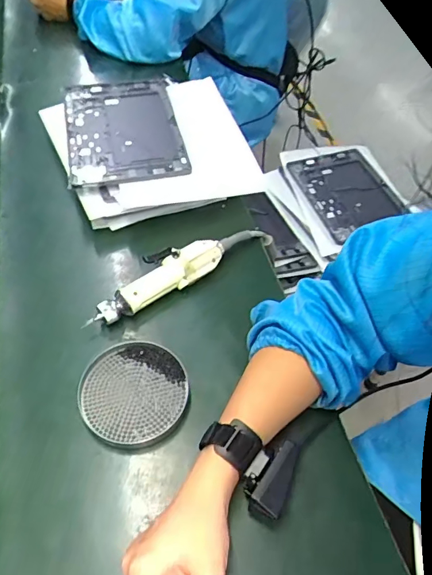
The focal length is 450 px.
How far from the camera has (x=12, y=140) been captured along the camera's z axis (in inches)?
28.67

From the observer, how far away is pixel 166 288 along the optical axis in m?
0.55

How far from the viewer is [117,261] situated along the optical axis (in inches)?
23.93

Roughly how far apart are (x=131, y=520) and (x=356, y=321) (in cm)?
28.5

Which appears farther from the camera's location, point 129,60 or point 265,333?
point 129,60

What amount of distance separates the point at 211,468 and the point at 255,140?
3.358 feet

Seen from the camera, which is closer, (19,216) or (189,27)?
(19,216)

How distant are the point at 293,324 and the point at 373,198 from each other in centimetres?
53.8

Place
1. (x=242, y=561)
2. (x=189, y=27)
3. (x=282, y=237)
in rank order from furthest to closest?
(x=189, y=27) → (x=282, y=237) → (x=242, y=561)

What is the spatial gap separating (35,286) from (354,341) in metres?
0.40

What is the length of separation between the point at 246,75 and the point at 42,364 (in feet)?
2.97

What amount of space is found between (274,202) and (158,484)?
0.60 metres

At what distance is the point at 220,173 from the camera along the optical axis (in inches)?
35.28

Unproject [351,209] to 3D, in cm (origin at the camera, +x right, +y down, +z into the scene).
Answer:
(26.2, -15.0, 86.8)

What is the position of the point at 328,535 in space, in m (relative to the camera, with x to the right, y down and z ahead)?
(0.107, 0.236, 0.428)

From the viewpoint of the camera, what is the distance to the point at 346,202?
88.2 cm

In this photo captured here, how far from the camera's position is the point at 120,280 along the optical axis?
588mm

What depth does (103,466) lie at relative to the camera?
449 millimetres

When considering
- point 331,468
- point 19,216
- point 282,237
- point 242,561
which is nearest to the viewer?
point 242,561

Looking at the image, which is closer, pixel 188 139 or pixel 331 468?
pixel 331 468

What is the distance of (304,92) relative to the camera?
128.8 centimetres

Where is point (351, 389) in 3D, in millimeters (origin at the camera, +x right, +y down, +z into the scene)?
(133, 100, 443)

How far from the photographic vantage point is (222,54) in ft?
3.66
